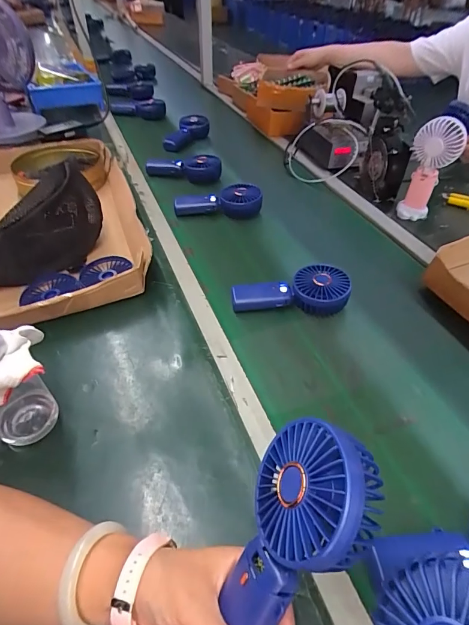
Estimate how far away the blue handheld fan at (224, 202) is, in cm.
79.4
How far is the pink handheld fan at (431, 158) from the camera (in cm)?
75.9
